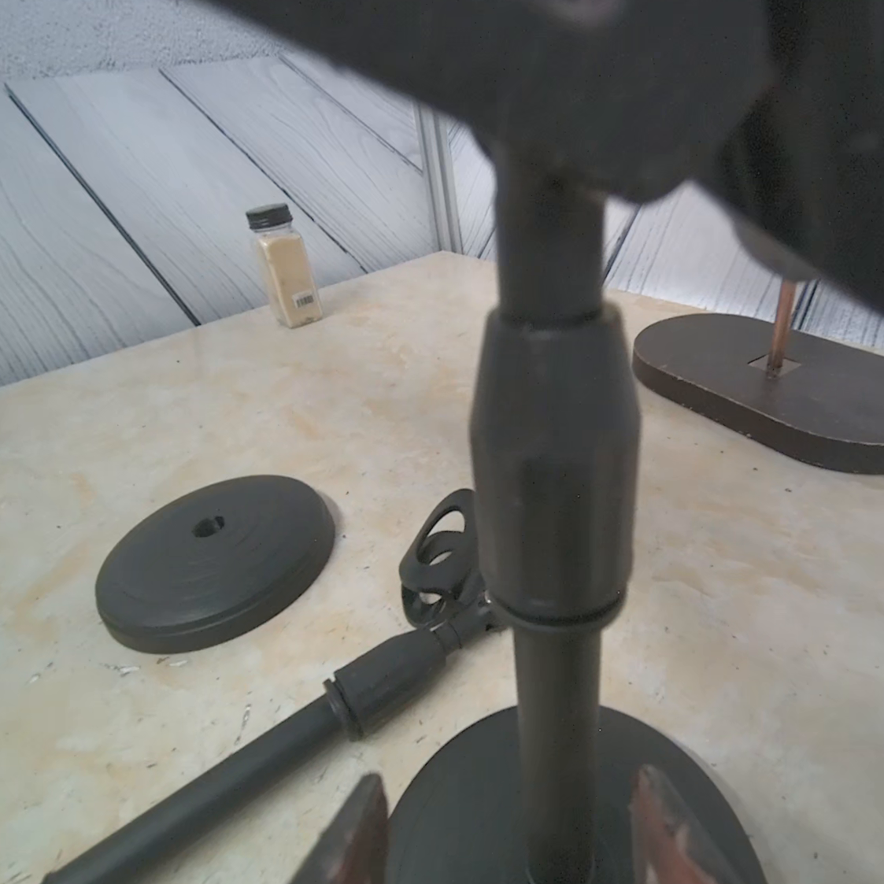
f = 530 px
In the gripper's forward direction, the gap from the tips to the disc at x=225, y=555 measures 5.9 inches.
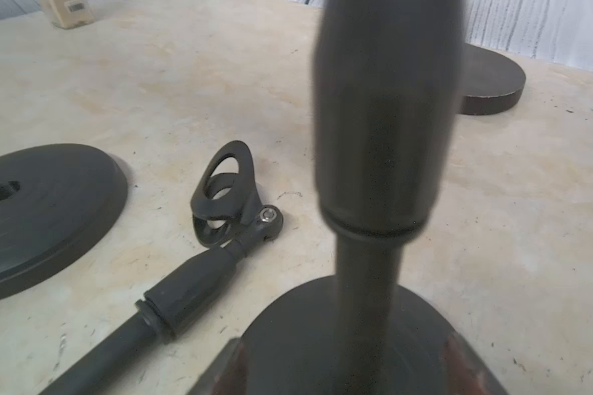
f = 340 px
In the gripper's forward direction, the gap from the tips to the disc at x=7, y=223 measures 3.4 inches.
